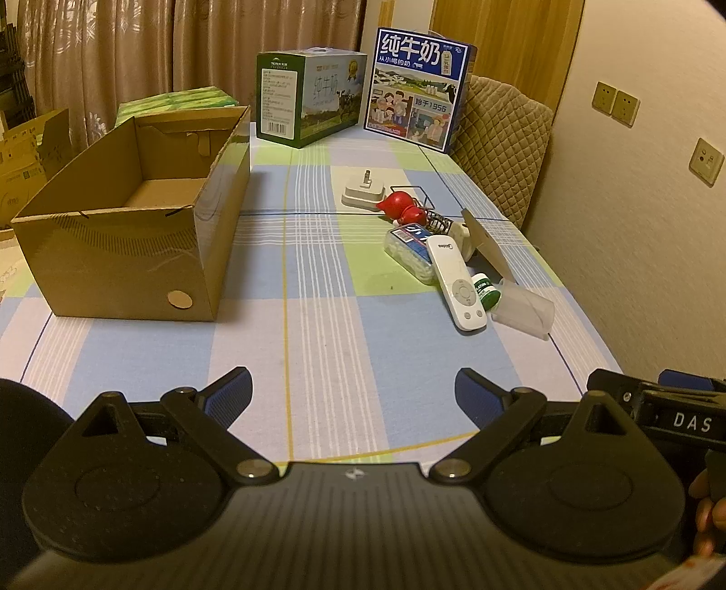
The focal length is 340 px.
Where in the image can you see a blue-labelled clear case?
(409, 252)

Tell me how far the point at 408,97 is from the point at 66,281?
764 mm

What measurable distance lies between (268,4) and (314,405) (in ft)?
5.35

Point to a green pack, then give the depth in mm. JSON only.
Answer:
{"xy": [177, 102], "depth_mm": 592}

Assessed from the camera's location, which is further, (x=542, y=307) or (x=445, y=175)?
(x=445, y=175)

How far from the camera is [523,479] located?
0.169ft

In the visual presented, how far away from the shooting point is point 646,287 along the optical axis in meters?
0.64

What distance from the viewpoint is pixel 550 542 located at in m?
0.04

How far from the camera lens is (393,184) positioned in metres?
0.59

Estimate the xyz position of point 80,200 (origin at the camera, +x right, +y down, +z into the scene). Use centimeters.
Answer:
(-35.2, -11.1, 31.6)

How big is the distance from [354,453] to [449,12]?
0.96m

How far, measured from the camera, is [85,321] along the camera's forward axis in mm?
280

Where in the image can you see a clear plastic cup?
(524, 307)

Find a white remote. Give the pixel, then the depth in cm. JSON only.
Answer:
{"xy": [456, 284], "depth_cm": 35.5}

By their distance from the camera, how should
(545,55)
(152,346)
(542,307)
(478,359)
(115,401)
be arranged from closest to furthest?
(115,401), (152,346), (478,359), (542,307), (545,55)

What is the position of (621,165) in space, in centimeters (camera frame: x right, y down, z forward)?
(73.5, -33.6, 67.3)

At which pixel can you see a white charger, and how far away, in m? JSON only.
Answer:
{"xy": [364, 191], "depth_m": 0.495}

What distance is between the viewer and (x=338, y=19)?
4.060ft

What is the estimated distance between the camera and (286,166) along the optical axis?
1.945 ft

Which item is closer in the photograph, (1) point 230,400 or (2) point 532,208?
(1) point 230,400

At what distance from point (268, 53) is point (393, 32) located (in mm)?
297

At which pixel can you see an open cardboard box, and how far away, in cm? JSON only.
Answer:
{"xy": [136, 218], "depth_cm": 22.2}

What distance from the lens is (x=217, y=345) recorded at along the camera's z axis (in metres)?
0.29
